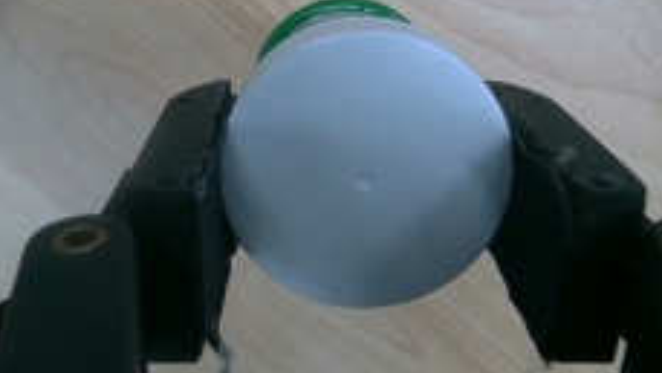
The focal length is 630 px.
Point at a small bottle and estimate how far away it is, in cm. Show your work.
Position in the image: (368, 134)
Edge pixels: (237, 98), (496, 227)
Apparent span = √((496 − 237)² + (227 − 98)²) = 289 px
True span ≈ 4.0 cm
Distance from the camera = focal length × true span / apparent span = 630 × 4.0 / 289 = 8.7 cm
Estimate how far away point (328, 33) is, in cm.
8.7
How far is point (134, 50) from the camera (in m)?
0.222
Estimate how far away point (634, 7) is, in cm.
21.5
